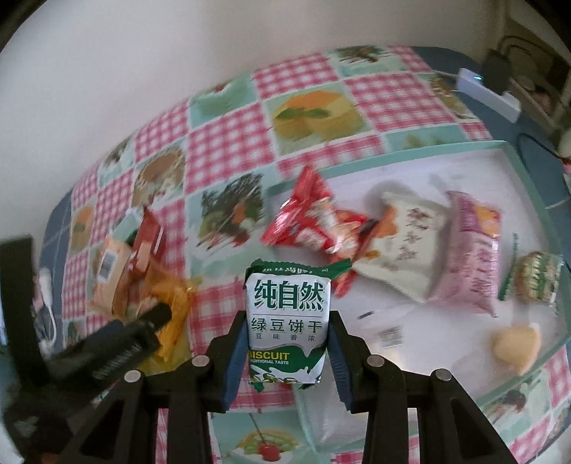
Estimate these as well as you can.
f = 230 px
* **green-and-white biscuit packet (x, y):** column 287, row 322
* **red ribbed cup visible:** No.
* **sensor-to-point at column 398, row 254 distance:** 0.168 metres.
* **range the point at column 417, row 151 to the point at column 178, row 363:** 0.324 metres.
